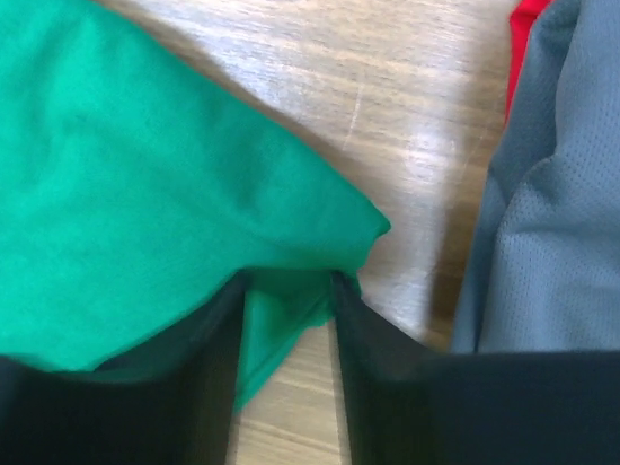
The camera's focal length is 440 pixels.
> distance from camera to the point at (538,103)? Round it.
~11 centimetres
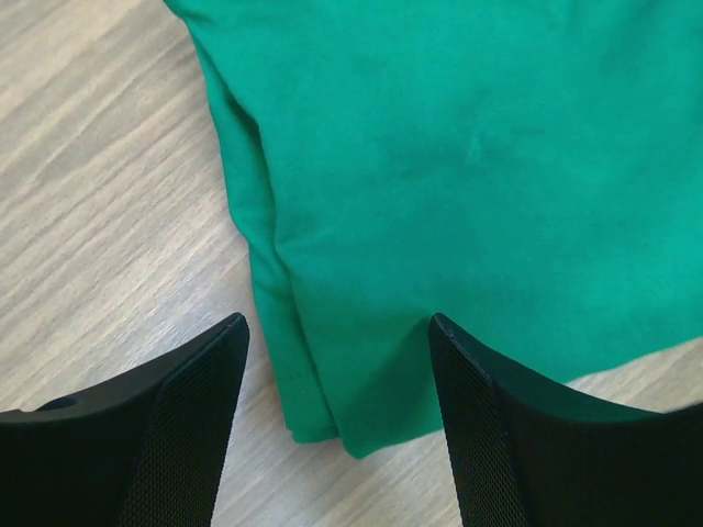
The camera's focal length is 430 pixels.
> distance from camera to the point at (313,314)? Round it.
~16 centimetres
